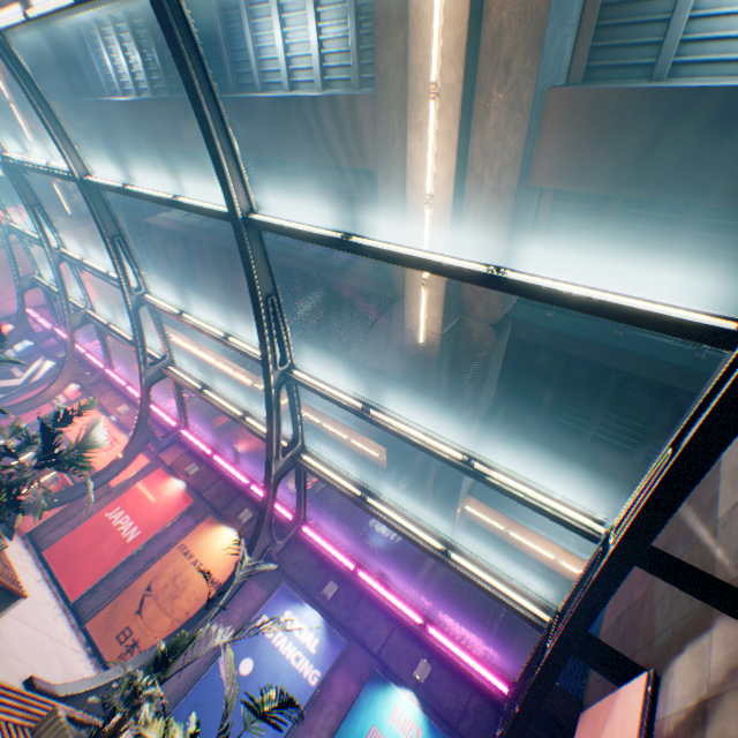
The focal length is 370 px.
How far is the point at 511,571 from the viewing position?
2093 inches

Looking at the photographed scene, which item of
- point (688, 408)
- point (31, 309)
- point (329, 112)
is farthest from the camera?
point (31, 309)

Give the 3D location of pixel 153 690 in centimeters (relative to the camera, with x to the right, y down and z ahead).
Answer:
(-290, 433, 498)

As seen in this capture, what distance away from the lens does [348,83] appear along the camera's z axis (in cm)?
1314

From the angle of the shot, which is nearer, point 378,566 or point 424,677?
point 424,677

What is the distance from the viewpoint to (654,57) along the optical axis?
844cm

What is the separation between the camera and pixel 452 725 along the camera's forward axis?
29.4ft

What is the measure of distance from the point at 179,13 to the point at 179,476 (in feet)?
47.8

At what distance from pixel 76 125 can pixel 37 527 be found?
25072 mm

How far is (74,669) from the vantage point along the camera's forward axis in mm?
8820

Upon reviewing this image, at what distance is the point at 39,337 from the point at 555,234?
1097 inches

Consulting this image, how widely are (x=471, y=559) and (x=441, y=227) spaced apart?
8.57 metres

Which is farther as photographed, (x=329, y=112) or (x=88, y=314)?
(x=88, y=314)

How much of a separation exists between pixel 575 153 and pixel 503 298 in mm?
4240

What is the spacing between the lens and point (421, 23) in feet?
27.0

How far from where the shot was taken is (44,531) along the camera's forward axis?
13.5 metres

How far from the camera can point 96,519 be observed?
13.6 meters

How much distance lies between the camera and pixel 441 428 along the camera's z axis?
1620cm

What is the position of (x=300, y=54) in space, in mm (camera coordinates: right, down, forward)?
(-2519, -11536, 13547)

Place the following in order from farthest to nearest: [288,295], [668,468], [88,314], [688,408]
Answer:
[288,295] > [88,314] > [688,408] > [668,468]

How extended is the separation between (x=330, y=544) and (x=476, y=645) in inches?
192

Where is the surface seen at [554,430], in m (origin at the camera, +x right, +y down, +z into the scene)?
(7.52, 2.51, 14.98)

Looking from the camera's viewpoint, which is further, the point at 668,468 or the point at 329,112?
the point at 329,112
